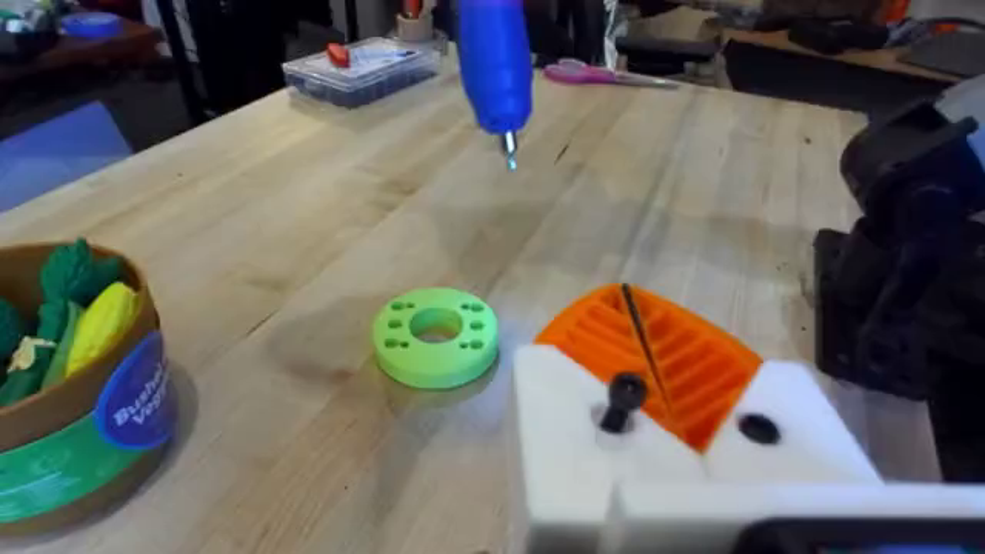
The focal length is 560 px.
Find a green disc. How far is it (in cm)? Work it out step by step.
Position in the image: (436, 333)
Opposite edges: (373, 338), (496, 338)
Apparent size = 496 - 373 = 123 px
Physical size ~ 8.4 cm
Depth = focal length * physical size / apparent size = 560 * 8.4 / 123 = 38.2 cm
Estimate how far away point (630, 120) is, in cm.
76.2
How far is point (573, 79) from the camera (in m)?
0.870
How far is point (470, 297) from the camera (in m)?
0.418
